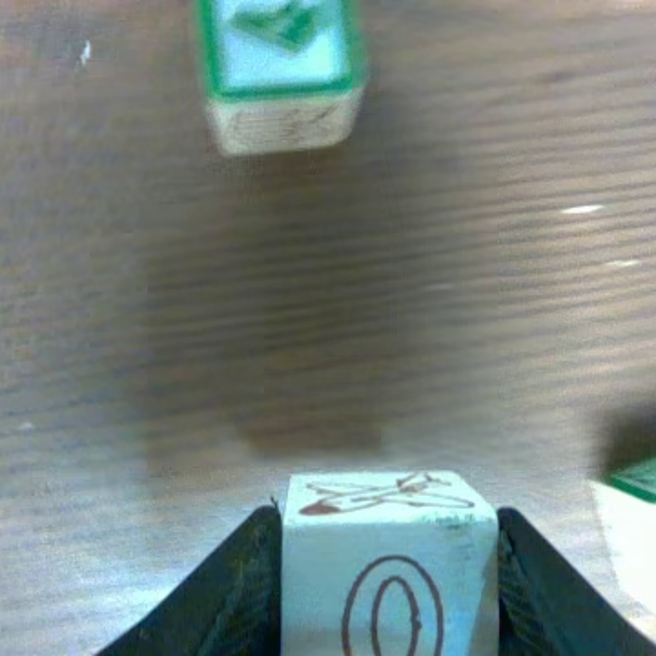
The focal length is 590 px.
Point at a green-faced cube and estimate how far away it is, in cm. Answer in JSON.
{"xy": [281, 44], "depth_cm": 11.6}
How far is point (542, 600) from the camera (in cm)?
6.5
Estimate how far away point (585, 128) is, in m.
0.16
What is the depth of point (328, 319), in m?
0.15
